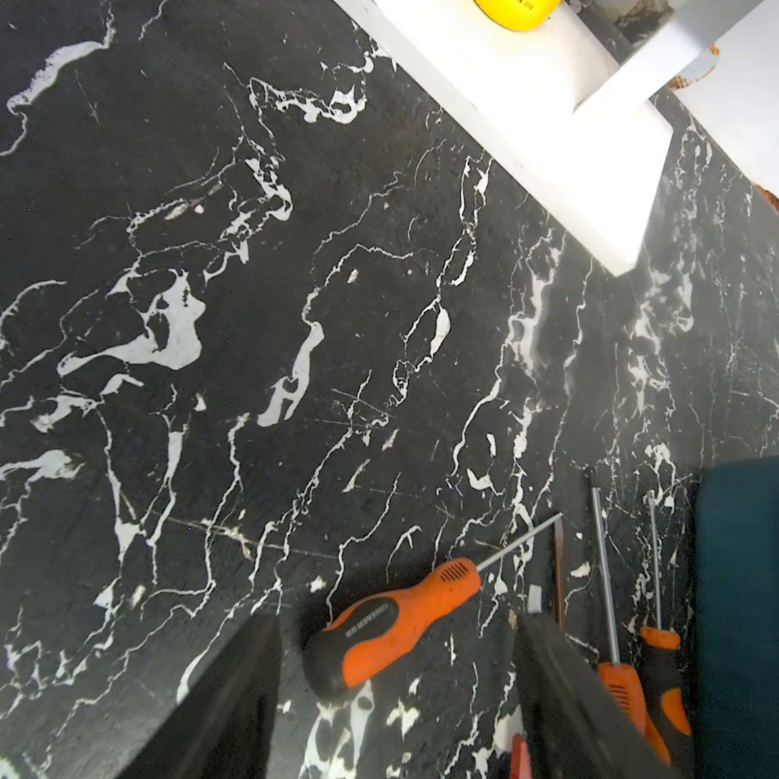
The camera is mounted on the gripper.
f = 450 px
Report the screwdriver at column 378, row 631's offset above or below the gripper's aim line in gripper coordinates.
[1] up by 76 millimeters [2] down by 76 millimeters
[2] down by 76 millimeters
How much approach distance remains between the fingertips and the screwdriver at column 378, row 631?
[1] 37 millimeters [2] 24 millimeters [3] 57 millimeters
[3] 57 millimeters
